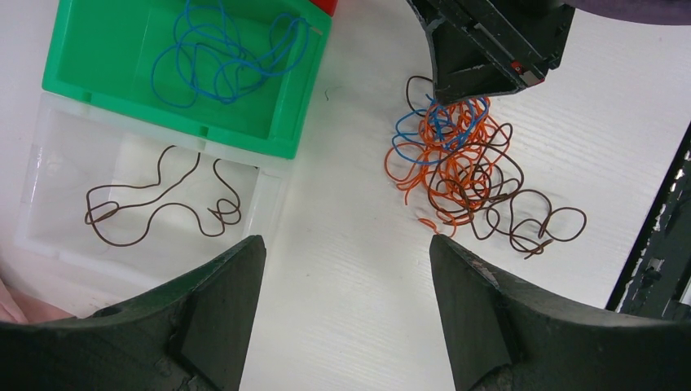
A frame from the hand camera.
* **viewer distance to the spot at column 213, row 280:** 95 millimetres.
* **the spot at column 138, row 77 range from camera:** 323 millimetres.
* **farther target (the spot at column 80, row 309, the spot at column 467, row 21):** The spot at column 80, row 309.
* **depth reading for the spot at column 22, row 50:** 331 millimetres.
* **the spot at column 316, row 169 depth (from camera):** 325 millimetres.
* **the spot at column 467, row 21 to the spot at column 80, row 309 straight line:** 424 millimetres.
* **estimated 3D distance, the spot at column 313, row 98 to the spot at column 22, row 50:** 281 millimetres.
